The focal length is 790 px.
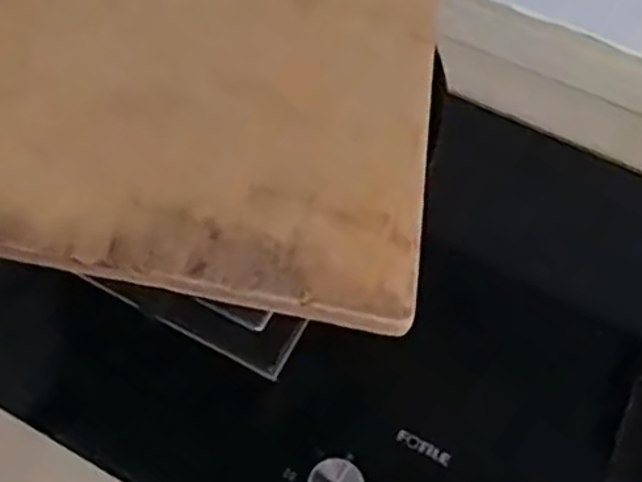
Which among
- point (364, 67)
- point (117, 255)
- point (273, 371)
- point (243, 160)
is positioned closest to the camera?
point (117, 255)

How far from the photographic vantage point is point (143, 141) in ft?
1.59

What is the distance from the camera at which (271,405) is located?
1.936 ft

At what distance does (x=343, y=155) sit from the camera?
0.50 meters

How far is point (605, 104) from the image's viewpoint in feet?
2.46

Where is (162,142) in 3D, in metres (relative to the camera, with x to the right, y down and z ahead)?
(-0.099, -0.062, 0.487)

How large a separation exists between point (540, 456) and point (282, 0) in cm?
38.2

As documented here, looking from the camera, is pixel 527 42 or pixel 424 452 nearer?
pixel 424 452

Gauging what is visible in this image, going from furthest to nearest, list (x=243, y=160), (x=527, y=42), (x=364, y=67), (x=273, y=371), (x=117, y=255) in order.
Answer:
(x=527, y=42) > (x=273, y=371) > (x=364, y=67) > (x=243, y=160) > (x=117, y=255)

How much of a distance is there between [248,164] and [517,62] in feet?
1.21

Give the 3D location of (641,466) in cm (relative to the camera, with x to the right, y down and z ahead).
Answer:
(22.1, 15.5, 57.2)

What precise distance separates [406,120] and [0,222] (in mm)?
257

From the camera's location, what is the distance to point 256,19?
1.875 ft

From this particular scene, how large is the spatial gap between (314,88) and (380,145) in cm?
6.6

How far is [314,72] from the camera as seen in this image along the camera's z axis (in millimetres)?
543

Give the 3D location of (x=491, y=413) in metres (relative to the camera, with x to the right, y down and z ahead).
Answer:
(0.124, 0.126, 0.598)

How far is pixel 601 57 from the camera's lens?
734mm

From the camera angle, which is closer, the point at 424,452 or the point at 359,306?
the point at 359,306

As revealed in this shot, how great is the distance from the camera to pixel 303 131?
0.51 meters

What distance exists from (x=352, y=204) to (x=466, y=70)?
13.11 inches

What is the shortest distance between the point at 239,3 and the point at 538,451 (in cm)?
39.4

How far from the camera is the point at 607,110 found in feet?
2.47

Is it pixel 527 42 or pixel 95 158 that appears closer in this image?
pixel 95 158
